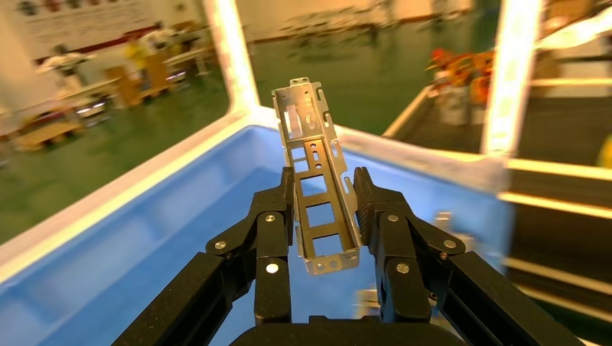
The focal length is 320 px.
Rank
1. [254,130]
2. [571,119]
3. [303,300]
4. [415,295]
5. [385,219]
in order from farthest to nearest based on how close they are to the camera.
1. [571,119]
2. [254,130]
3. [303,300]
4. [385,219]
5. [415,295]

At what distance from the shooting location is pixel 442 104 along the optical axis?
4.426ft

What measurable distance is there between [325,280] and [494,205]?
193 millimetres

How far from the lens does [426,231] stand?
113 mm

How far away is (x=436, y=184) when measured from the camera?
36.1cm

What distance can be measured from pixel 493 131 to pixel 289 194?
1.320ft

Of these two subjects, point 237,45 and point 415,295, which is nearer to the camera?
point 415,295

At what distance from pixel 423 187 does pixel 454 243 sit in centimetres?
27.8

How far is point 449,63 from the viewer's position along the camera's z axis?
4.315ft

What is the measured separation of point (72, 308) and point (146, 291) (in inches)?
2.76

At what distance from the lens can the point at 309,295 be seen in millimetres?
316

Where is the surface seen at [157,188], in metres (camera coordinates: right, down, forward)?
(-0.176, 0.014, 0.369)

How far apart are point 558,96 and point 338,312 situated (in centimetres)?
161.0

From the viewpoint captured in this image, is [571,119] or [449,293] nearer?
[449,293]

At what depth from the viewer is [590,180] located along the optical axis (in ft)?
2.873

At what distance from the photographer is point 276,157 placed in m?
0.486

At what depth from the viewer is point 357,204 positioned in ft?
0.513

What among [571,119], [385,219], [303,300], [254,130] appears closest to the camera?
[385,219]

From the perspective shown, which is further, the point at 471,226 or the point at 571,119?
the point at 571,119

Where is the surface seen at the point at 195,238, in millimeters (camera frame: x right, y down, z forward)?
(-135, 75, 381)

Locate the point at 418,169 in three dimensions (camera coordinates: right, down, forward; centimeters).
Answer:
(13.4, -0.9, 37.4)

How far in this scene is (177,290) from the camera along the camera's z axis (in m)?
0.086

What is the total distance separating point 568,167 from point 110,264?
1.112 metres
